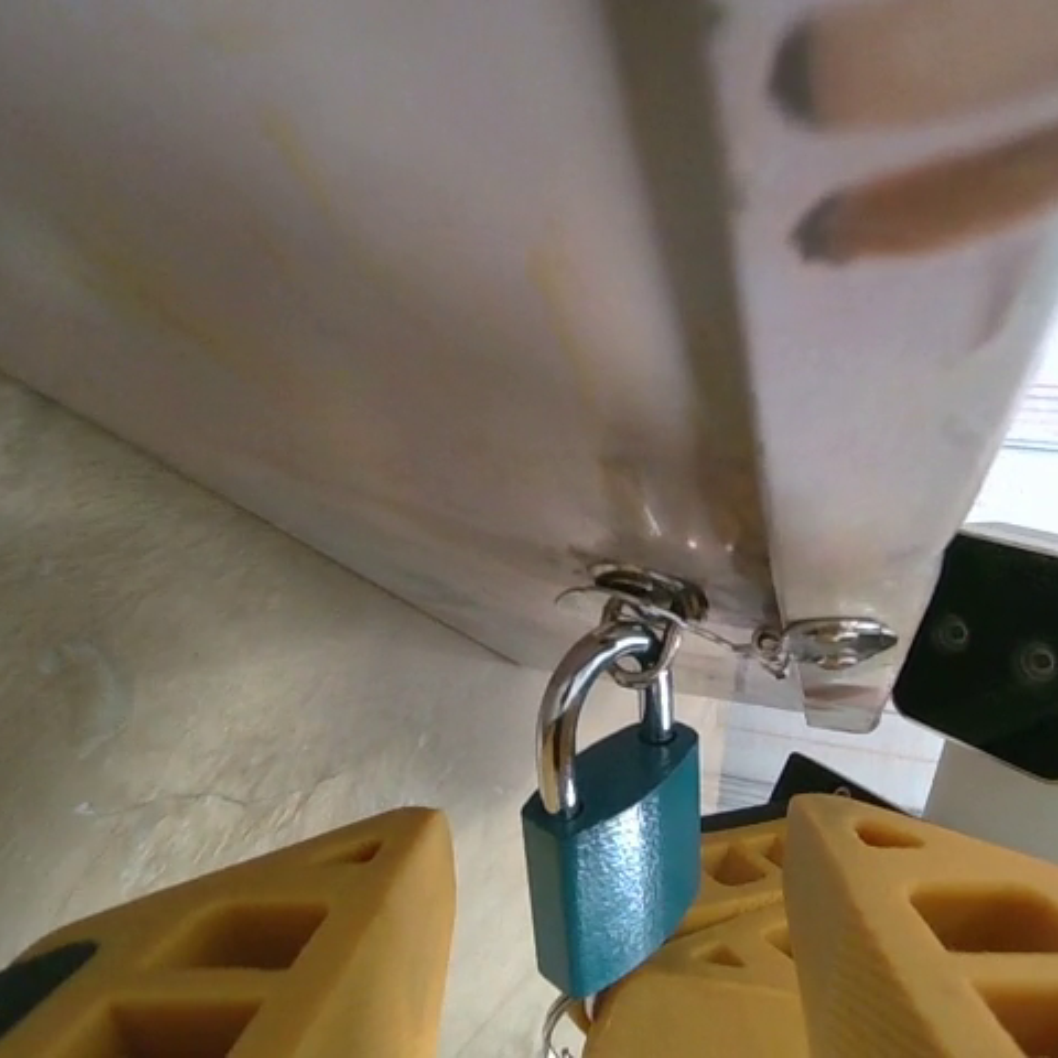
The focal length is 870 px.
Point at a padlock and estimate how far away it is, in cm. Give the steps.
Pixel: (609, 821)
Edge pixels: (611, 624), (611, 981)
Size in pixels = 981 - 624 = 357 px
Real size: about 3.9 cm
Distance from the camera = focal length * real size / size in pixels = 870 * 3.9 / 357 = 9.5 cm
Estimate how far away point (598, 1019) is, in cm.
9.7
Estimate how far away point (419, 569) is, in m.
0.125
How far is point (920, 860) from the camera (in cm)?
7.5
